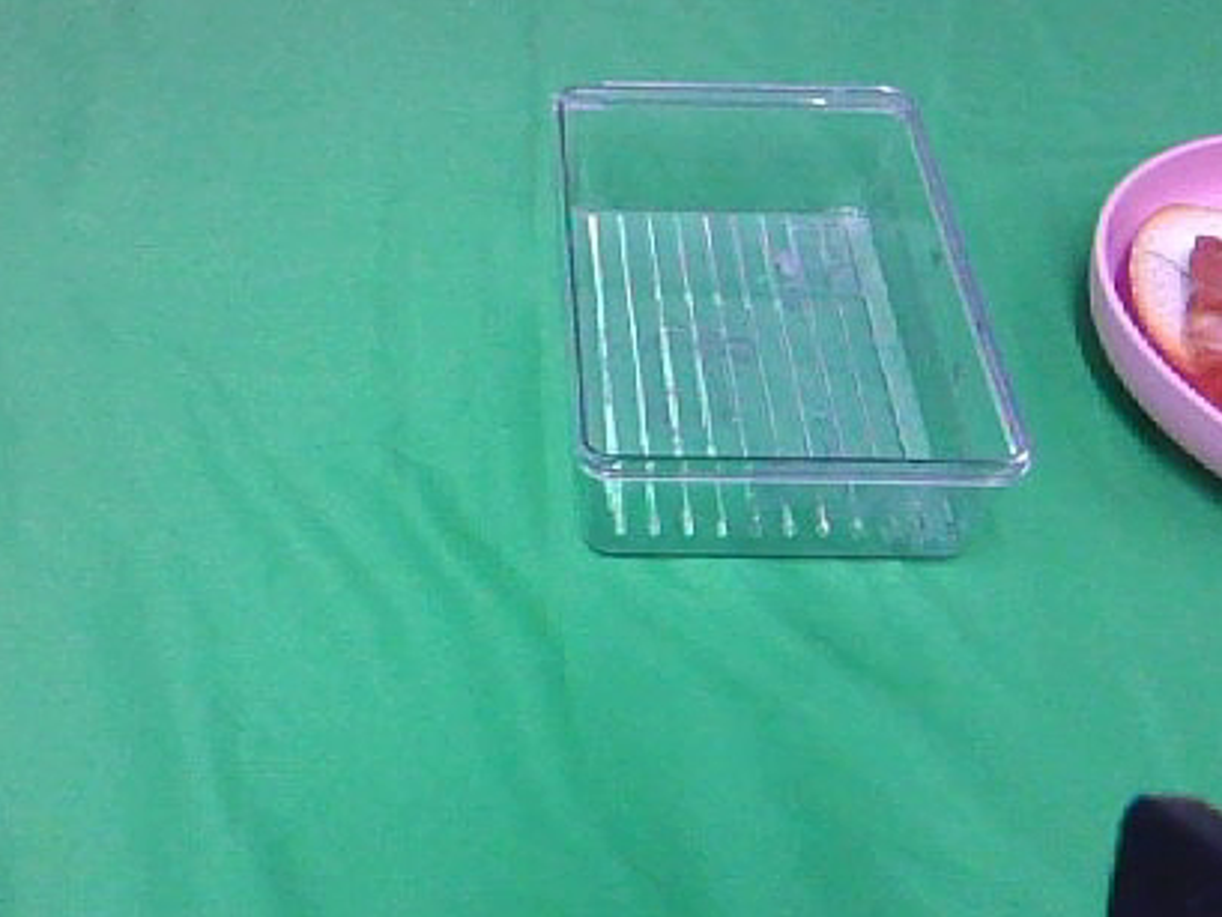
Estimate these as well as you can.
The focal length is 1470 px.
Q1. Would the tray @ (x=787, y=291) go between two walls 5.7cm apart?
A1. No

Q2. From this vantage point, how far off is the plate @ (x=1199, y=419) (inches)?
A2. Around 19.0in

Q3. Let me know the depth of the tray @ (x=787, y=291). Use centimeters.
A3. Around 55.3cm

